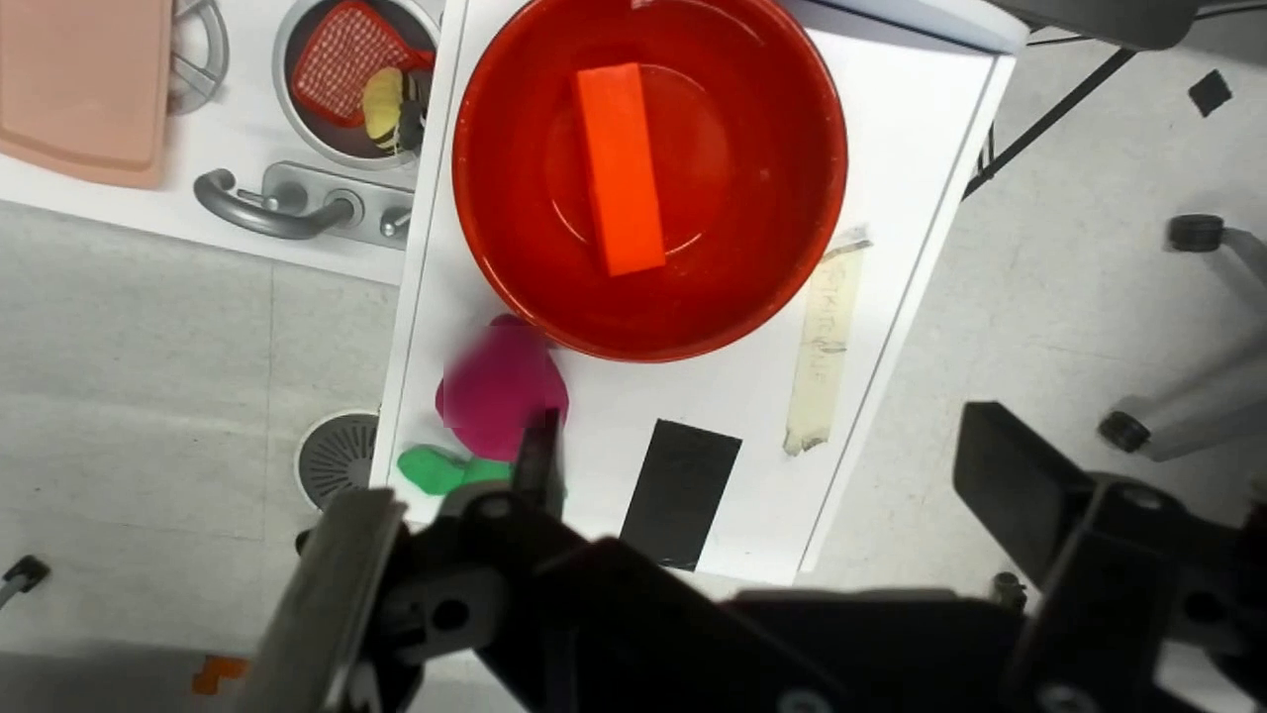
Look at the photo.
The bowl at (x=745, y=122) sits 325 millimeters from the camera.
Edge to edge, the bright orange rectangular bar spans 28 millimeters.
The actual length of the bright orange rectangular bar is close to 89 millimeters.
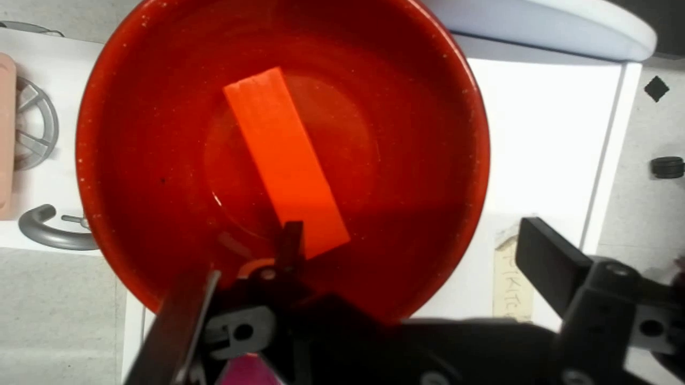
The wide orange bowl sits 175 millimeters from the camera.
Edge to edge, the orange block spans 28 millimeters.
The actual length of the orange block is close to 90 millimeters.
